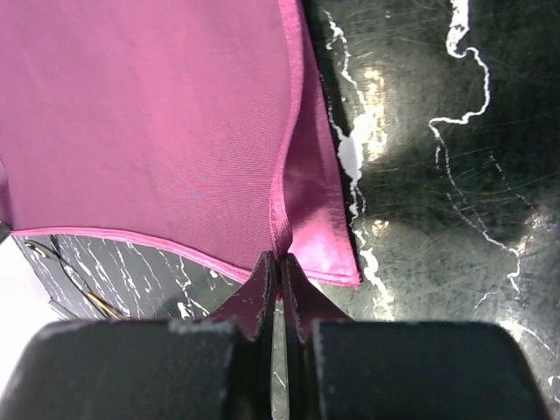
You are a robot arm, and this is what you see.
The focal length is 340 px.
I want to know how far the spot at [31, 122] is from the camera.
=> That's 0.295 metres.
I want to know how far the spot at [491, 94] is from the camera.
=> That's 0.099 metres.
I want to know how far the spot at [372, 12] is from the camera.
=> That's 0.107 metres.
